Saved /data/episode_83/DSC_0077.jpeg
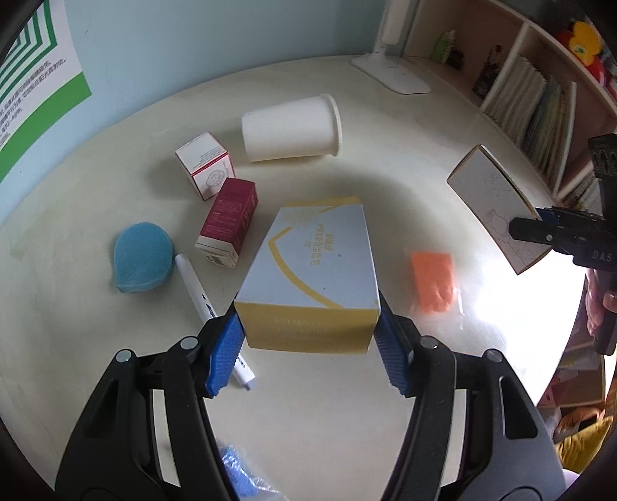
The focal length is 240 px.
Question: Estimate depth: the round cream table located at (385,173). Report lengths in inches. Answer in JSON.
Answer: {"estimate_in": 9.6}

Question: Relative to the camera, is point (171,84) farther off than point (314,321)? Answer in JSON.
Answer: {"estimate": true}

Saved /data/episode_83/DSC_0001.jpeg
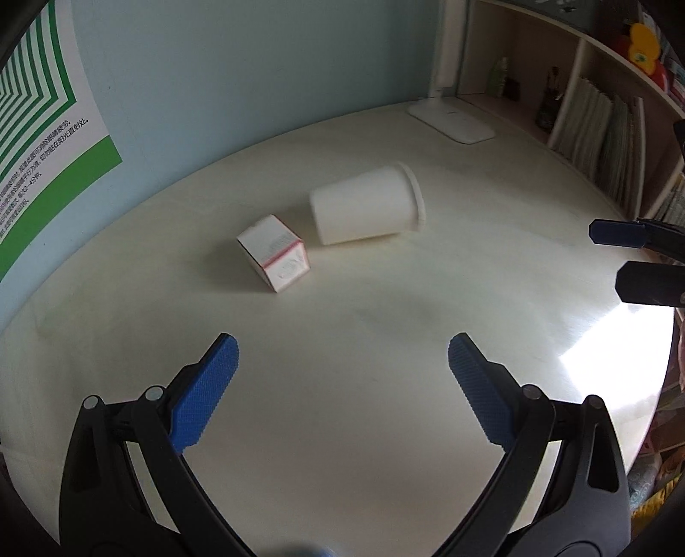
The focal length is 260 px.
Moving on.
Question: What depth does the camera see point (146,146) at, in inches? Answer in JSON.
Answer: {"estimate_in": 10.6}

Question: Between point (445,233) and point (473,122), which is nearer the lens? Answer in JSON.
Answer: {"estimate": "point (445,233)"}

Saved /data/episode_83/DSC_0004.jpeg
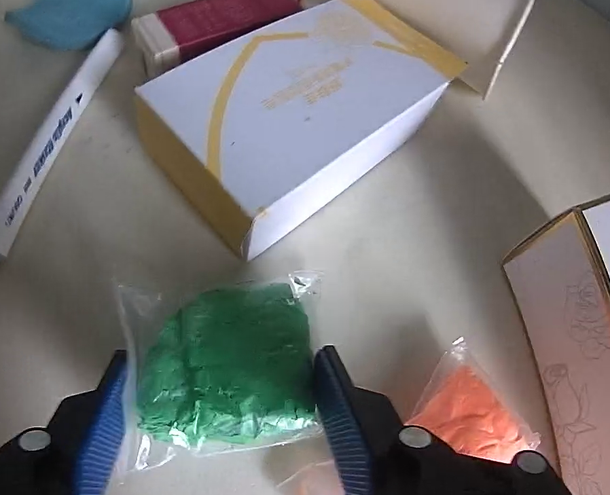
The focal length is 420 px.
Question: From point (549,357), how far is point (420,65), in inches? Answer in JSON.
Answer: {"estimate_in": 4.6}

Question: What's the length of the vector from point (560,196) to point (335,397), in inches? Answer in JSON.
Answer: {"estimate_in": 6.3}

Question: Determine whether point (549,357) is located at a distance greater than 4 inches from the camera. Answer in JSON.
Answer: {"estimate": true}

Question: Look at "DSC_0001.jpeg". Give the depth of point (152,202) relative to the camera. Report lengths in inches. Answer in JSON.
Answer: {"estimate_in": 11.2}

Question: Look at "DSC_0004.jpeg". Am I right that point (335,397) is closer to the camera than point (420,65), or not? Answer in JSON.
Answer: {"estimate": true}

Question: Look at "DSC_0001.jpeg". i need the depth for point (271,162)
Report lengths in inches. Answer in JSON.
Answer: {"estimate_in": 12.4}

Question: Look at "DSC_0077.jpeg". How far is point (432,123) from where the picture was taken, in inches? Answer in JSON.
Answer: {"estimate_in": 12.1}

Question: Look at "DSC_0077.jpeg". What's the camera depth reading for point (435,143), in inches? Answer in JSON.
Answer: {"estimate_in": 11.1}

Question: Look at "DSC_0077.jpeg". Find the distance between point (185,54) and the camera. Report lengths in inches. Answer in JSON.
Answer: {"estimate_in": 10.1}

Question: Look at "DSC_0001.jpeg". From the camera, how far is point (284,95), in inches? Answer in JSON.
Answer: {"estimate_in": 13.4}

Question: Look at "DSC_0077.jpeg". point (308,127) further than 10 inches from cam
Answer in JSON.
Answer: {"estimate": false}

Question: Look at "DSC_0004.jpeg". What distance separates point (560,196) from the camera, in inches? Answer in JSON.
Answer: {"estimate_in": 7.1}

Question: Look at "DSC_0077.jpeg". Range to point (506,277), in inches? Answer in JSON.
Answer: {"estimate_in": 8.0}

